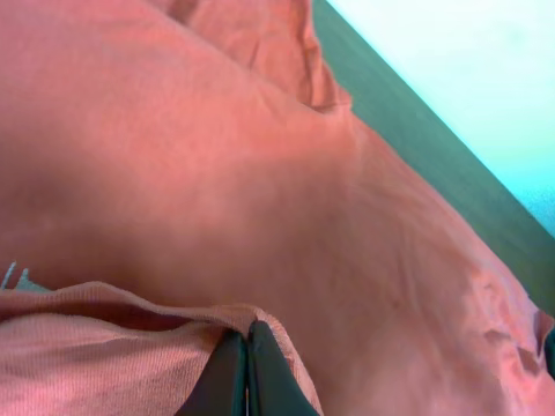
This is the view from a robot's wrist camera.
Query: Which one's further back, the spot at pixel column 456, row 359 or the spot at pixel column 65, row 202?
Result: I think the spot at pixel column 456, row 359.
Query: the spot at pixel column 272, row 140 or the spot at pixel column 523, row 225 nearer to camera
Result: Should be the spot at pixel column 272, row 140.
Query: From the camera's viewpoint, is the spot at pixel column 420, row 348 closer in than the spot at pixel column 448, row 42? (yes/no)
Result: yes
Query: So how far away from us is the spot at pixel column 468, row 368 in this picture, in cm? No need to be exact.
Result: 33 cm, roughly.
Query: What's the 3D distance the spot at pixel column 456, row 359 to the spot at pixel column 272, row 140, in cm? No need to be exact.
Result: Approximately 24 cm.
